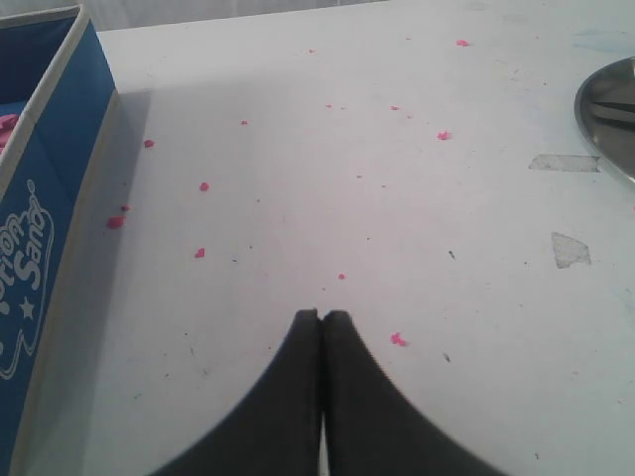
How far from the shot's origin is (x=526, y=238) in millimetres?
316

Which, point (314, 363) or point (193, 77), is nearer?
point (314, 363)

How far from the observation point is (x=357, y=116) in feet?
1.454

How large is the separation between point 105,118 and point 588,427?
1.428ft

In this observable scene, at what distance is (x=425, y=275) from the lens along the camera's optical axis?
0.298 meters

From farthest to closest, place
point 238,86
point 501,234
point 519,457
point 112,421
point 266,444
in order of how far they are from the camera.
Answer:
point 238,86, point 501,234, point 112,421, point 519,457, point 266,444

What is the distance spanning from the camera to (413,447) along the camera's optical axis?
6.5 cm

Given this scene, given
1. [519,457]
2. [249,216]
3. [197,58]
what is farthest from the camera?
[197,58]

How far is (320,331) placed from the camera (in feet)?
0.335

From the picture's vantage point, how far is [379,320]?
27.6cm

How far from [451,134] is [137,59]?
0.382 metres

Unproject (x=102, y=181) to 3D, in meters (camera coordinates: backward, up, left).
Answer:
(-0.393, 0.027, 0.171)

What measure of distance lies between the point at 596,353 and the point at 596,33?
0.425m

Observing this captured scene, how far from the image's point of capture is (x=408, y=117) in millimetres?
436

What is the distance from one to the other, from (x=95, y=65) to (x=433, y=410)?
0.404 m

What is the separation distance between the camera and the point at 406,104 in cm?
45.4

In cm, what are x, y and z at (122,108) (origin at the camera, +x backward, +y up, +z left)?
(-48.8, 10.6, 19.2)

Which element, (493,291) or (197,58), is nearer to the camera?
(493,291)

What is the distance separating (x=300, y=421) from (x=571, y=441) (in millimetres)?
206

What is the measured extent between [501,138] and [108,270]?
0.315 m

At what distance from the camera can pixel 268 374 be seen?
87 millimetres

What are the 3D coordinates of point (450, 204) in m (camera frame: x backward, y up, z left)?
(-0.345, 0.008, -0.095)

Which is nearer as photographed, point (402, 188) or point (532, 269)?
point (532, 269)
